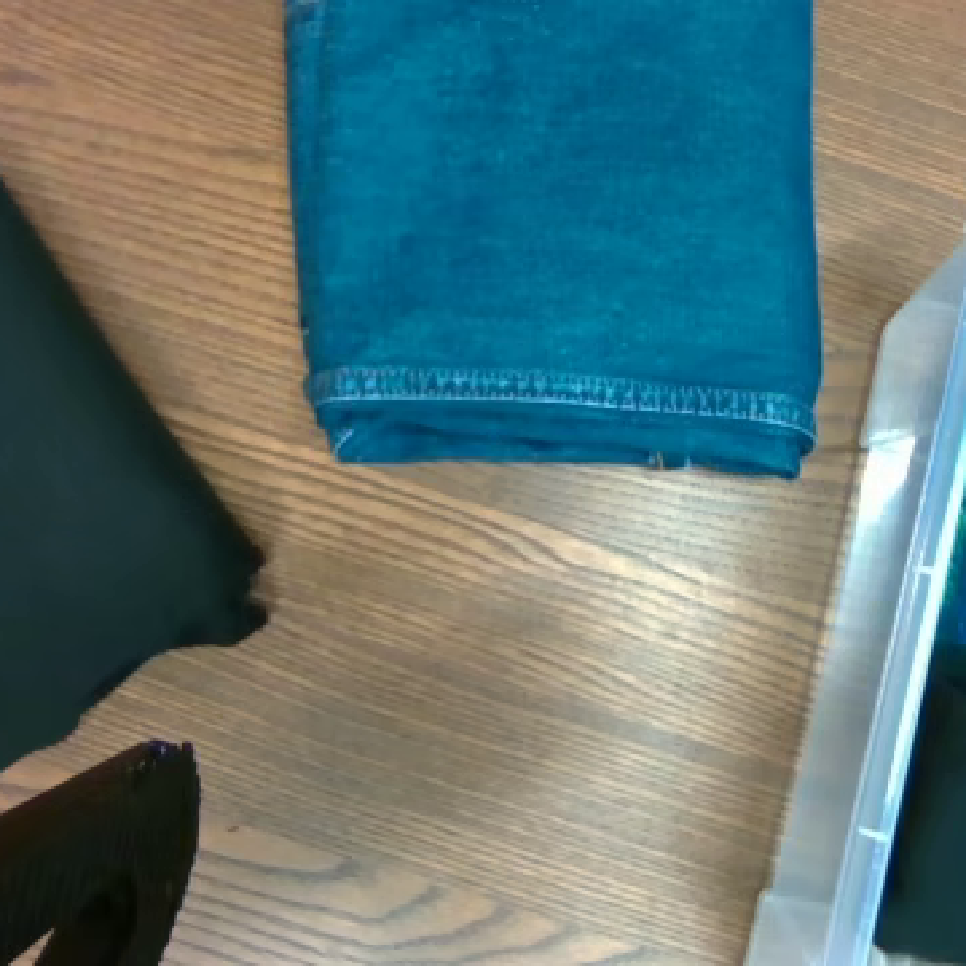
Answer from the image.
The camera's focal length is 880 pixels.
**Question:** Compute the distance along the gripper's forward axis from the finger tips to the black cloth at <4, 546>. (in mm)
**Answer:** Close to 215 millimetres.

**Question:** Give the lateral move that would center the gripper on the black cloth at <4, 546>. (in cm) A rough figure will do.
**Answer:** Approximately 23 centimetres left.

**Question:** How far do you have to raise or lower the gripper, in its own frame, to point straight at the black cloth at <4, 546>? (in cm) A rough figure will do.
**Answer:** Shift 9 centimetres down.

